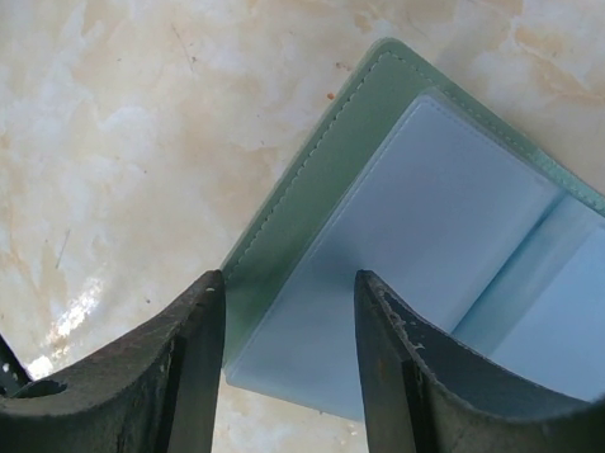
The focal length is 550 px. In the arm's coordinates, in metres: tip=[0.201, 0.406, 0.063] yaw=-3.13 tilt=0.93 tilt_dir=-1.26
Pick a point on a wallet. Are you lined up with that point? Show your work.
Wallet: at (426, 229)
Spot straight below the gripper: (292, 281)
Error right in the image ≈ 0.034 m
Error up in the image ≈ 0.015 m
Image right, in the arm's axes = (cos(yaw), sin(yaw)) = (cos(-3.13), sin(-3.13)) = (-1.000, -0.012)
Image up, in the arm's axes = (-sin(yaw), cos(yaw)) = (0.012, -1.000)
Move = error right × image right + error up × image up = 0.034 × (-1.000, -0.012) + 0.015 × (0.012, -1.000) = (-0.034, -0.015) m
New position = tip + move = (0.201, 0.406) + (-0.034, -0.015) = (0.167, 0.391) m
Distance to move = √((-0.034)² + (-0.015)²) = 0.037 m
Lined up (within 0.02 m)? 0.037 ≥ 0.02, so no
